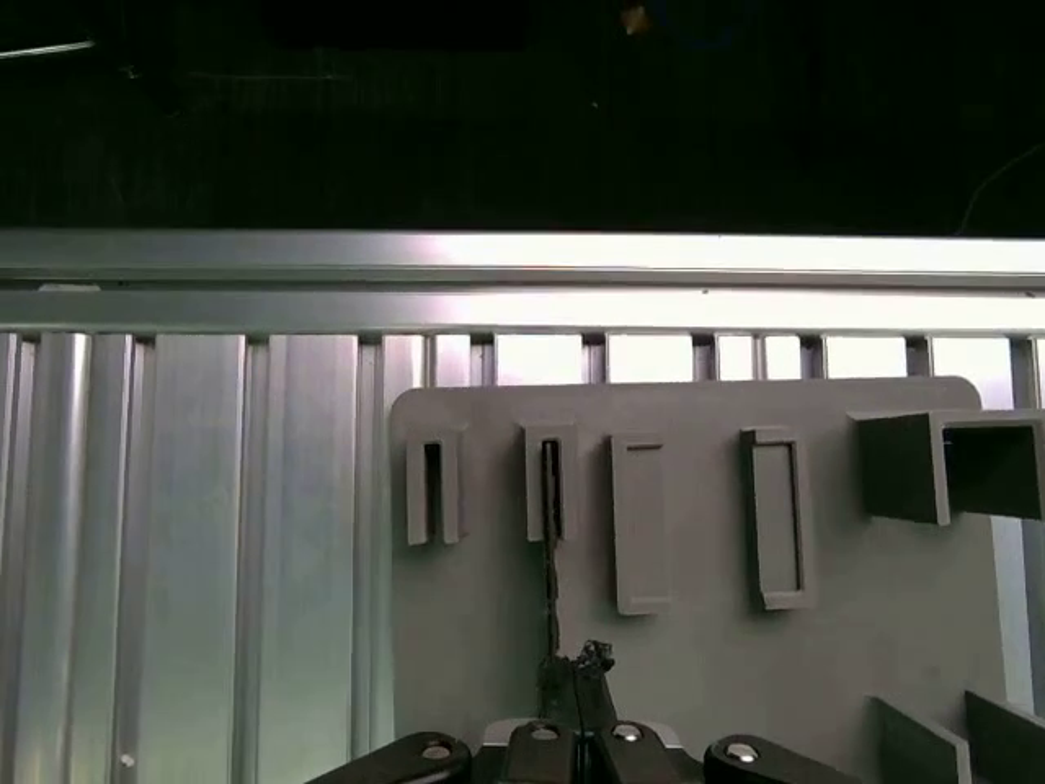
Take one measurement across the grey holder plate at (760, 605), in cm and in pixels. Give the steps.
Physical span ≈ 20.7 cm
Edge pixels: (393, 584), (994, 578)
Apparent span = sqrt((994 - 393)^2 + (584 - 578)^2) = 601 px
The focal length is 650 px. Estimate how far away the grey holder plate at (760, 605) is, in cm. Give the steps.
Depth = focal length * physical span / apparent span = 650 * 20.7 / 601 = 22.4 cm
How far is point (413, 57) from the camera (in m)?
1.04
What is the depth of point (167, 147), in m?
1.01
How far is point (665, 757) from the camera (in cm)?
10.5
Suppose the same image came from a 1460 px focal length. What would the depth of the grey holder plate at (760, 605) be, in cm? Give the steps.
Depth = focal length * physical span / apparent span = 1460 * 20.7 / 601 = 50.3 cm
